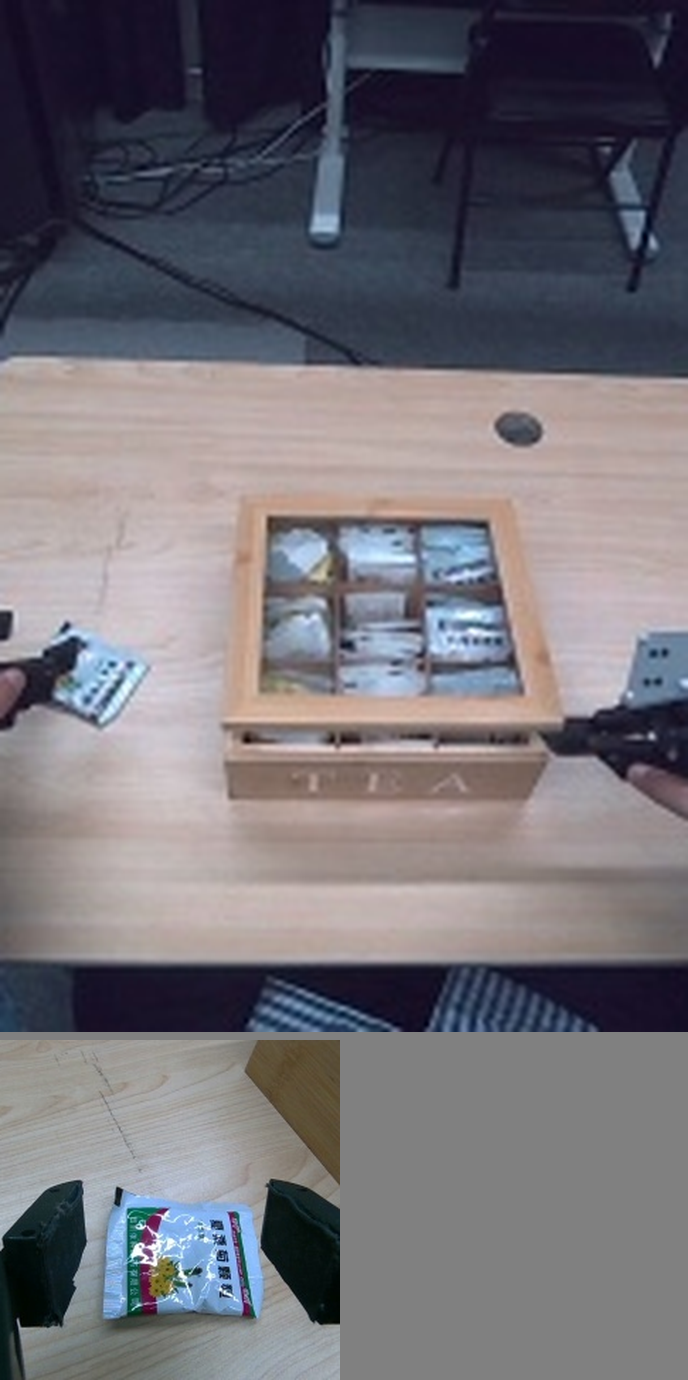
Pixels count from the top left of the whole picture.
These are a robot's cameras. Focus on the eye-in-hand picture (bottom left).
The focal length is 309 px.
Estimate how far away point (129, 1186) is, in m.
0.184
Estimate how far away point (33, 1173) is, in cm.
18.0
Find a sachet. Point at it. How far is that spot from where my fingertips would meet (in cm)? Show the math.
Where the fingertips would meet: at (168, 1197), depth ≈ 10.8 cm
Sachet: at (181, 1262), depth ≈ 15.6 cm
Forward = object depth - fingertip depth = 15.6 - 10.8 = 4.8 cm
Right of the fingertips ≈ 0.9 cm
Down from the fingertips ≈ 3.1 cm
Total distance = √(forward² + right² + down²) = √(4.8² + 0.9² + 3.1²) = 5.8 cm
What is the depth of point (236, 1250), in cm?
16.3
